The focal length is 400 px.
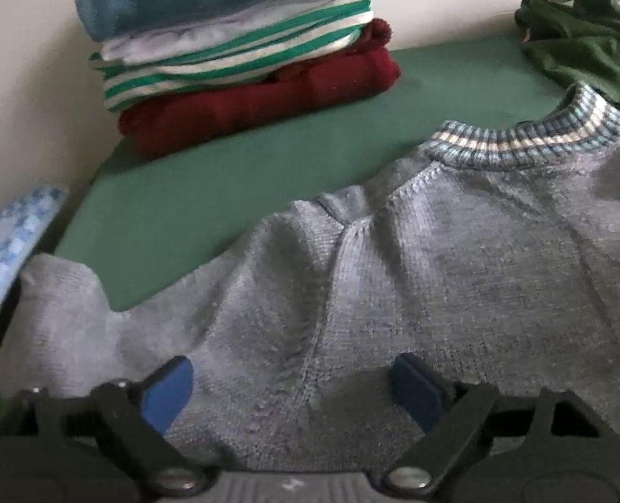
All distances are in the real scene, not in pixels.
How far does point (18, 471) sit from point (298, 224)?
0.20 meters

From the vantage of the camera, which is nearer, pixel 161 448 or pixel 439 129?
pixel 161 448

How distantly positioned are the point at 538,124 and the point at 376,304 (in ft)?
0.60

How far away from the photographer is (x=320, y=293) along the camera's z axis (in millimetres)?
190

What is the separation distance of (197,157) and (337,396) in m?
0.28

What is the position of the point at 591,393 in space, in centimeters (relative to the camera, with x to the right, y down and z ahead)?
(11.1, 5.4, 11.7)

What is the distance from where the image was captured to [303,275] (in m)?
0.21

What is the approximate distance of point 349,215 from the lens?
231mm

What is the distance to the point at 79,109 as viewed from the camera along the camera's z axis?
46.7 cm

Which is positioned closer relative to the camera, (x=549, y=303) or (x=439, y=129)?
(x=549, y=303)

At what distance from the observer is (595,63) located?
0.939 feet

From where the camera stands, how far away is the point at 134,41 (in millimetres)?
287

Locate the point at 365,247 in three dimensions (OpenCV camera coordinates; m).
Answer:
(0.029, -0.002, 0.209)

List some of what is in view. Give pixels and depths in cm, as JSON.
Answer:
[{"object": "green table", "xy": [230, 191], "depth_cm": 29.4}, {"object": "grey knit sweater", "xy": [468, 276], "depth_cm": 17.9}, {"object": "blue-and-cream striped collar", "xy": [521, 141], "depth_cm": 22.9}]

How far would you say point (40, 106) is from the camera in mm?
450

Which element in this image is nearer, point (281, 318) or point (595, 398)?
point (595, 398)

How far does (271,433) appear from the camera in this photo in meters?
0.15

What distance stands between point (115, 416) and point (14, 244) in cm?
46.3
